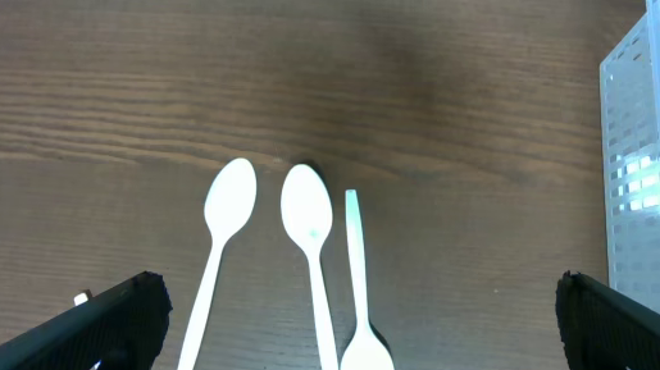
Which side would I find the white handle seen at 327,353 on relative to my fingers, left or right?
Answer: Looks like left.
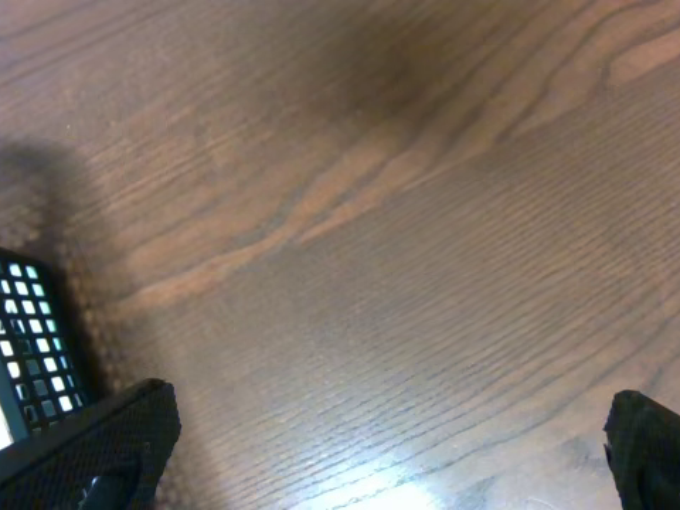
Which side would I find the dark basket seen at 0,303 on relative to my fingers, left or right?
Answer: Looks like left.
